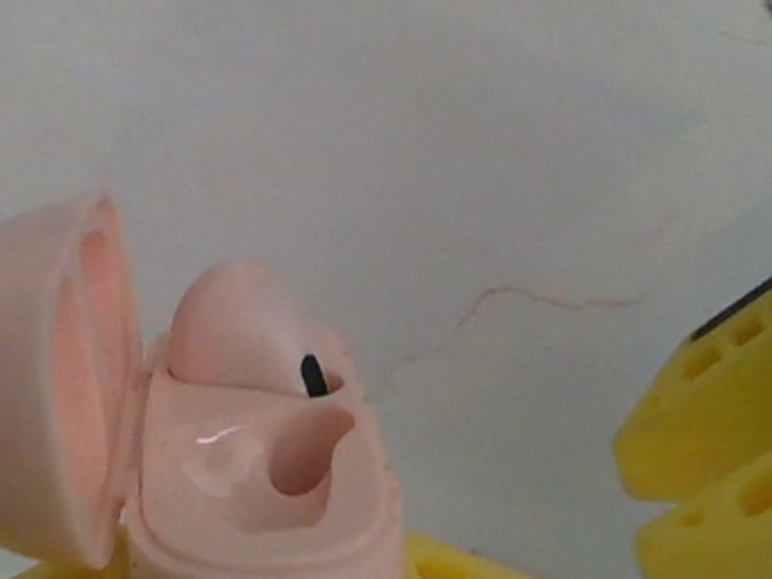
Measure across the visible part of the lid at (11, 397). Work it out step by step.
Physical span ≈ 2.6 cm
Endpoints: (11, 221), (11, 548)
Span in pixels = 548 − 221 = 327 px
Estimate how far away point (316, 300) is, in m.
0.27
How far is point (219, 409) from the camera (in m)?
0.07
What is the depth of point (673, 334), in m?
0.33
